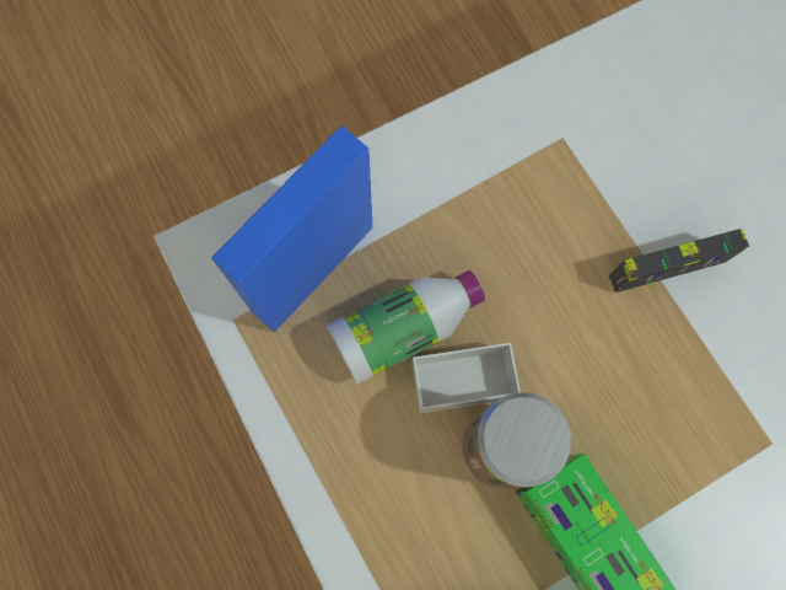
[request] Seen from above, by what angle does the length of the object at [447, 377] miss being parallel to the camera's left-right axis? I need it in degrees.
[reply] approx. 9°
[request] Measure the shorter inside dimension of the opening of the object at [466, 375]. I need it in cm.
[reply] approx. 4.0 cm
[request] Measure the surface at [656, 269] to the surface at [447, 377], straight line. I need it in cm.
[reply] approx. 19.8 cm
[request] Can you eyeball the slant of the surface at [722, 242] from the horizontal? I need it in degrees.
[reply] approx. 0°
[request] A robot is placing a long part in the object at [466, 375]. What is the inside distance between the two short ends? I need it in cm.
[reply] approx. 7.9 cm
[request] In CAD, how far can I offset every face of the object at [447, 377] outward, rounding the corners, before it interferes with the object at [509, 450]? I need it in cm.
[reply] approx. 0.6 cm
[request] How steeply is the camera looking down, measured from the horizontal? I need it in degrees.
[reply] approx. 76°
